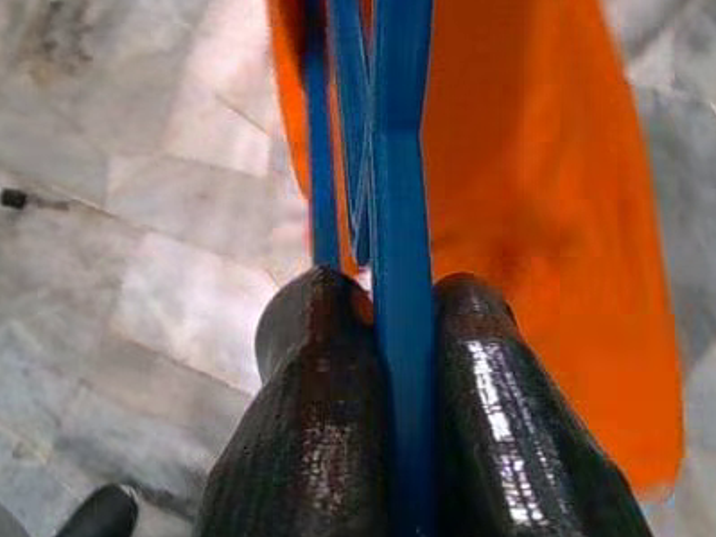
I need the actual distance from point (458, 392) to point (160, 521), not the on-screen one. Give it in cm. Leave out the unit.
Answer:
79.6
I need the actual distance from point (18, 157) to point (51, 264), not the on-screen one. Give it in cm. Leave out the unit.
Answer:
19.8
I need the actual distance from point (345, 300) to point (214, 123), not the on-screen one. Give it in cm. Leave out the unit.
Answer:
98.5
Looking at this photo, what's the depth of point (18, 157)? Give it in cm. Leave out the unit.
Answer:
103.9
